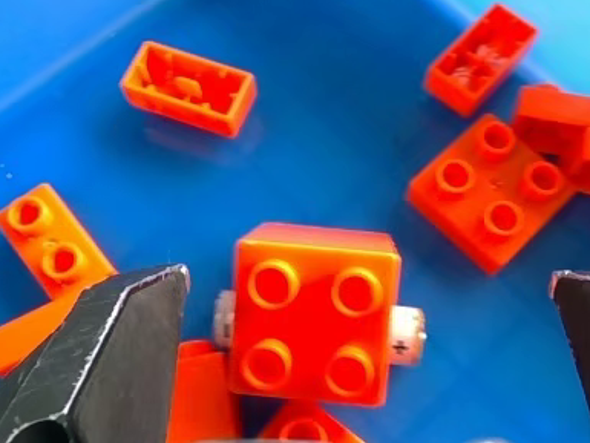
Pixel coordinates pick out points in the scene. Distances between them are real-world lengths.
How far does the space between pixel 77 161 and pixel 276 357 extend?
0.08m

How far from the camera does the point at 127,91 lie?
16.2 cm

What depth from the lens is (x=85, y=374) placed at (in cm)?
6.4

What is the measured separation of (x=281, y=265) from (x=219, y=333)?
0.03 meters

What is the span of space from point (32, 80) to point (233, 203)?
0.220 feet

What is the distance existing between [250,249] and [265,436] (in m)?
0.04

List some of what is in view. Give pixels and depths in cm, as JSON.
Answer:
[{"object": "orange four-stud brick", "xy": [314, 315], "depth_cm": 12.0}]

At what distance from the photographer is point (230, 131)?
0.16 m

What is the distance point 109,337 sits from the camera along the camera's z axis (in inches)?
2.81

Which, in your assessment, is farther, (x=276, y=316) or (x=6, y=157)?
(x=6, y=157)

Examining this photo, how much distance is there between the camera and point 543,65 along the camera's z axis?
6.65 inches

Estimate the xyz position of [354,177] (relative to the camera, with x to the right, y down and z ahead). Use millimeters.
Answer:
(16, -12, 163)

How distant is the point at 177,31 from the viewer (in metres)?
0.18

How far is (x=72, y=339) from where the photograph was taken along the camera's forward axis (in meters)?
0.07

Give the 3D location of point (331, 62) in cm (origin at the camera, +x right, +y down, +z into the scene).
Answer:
(1.1, -4.5, 17.6)

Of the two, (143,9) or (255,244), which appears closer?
(255,244)

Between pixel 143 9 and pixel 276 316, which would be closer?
pixel 276 316

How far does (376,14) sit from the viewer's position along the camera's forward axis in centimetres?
18.1
